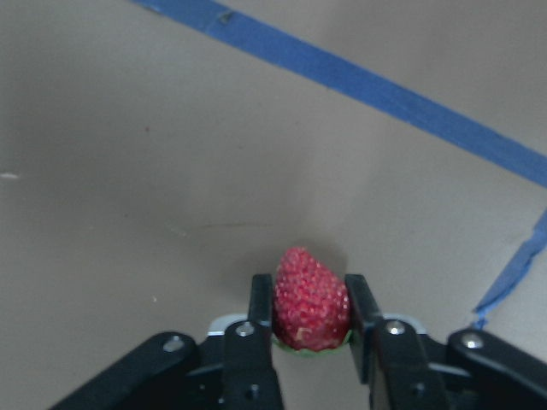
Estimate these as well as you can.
| the point at (171, 224) observed depth | 14.6 cm |
| camera-to-point at (524, 183) distance | 14.7 cm |
| farther object (the point at (55, 325) | the point at (208, 134)) | the point at (55, 325) |
| proximity winner the point at (15, 199) vs the point at (452, 340) | the point at (452, 340) |
| the point at (373, 212) distance to camera | 14.8 cm |
| Euclidean distance the point at (208, 134) to the point at (15, 199) | 7.2 cm |
